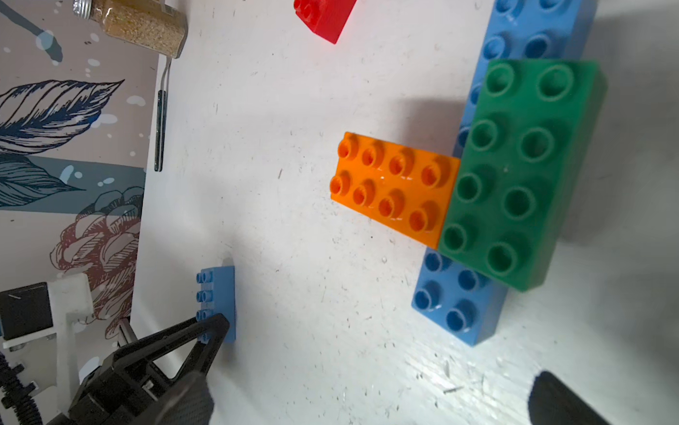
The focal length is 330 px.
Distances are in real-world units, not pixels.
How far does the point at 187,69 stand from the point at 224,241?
0.257 meters

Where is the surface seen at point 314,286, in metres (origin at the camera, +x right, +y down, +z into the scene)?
(-0.016, 0.047, 0.229)

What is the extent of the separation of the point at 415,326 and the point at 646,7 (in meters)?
0.151

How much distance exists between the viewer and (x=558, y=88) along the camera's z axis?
8.7 cm

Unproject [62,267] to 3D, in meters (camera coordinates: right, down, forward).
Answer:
(-0.467, 0.086, 0.606)

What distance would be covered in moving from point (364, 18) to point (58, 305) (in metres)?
0.285

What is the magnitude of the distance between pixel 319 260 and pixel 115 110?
1.900 feet

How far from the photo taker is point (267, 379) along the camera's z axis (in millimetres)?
269

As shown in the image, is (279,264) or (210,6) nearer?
(279,264)

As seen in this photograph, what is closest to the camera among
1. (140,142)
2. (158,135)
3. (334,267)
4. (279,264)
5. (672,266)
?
(672,266)

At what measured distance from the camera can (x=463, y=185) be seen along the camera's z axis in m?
0.105

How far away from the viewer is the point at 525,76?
9.3cm

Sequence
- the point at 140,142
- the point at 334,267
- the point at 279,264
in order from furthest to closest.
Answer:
the point at 140,142, the point at 279,264, the point at 334,267

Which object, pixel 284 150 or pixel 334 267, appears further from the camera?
pixel 284 150

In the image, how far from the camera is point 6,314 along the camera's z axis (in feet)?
0.796

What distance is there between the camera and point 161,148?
525 millimetres

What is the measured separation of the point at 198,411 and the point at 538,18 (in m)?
0.159

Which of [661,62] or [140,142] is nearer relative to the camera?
[661,62]

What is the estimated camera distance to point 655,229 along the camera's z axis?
9.6 cm

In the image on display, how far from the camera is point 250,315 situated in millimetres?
294

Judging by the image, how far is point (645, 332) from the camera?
98 millimetres

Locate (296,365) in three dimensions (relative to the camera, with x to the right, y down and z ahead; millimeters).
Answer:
(-30, 101, 241)

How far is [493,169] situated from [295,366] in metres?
0.200
